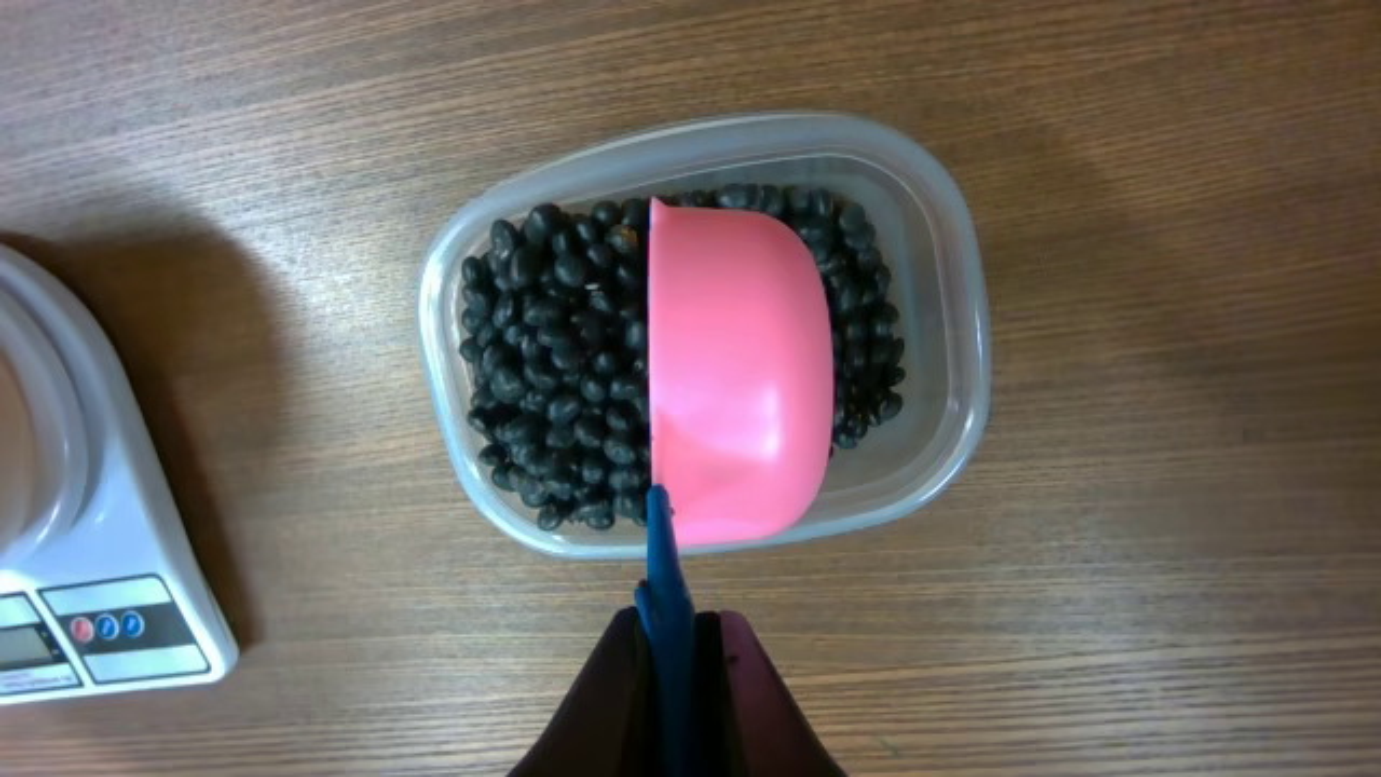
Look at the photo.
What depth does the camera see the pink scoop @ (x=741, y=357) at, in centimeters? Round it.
15

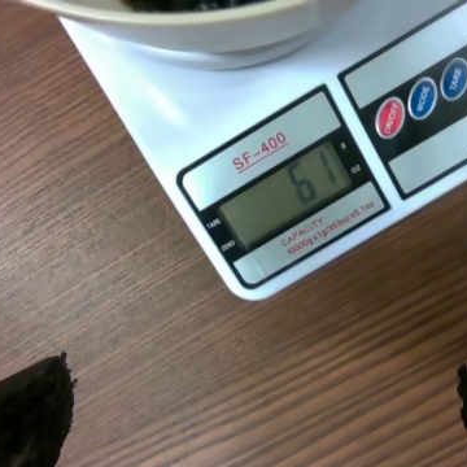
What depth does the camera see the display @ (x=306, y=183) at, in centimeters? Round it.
16

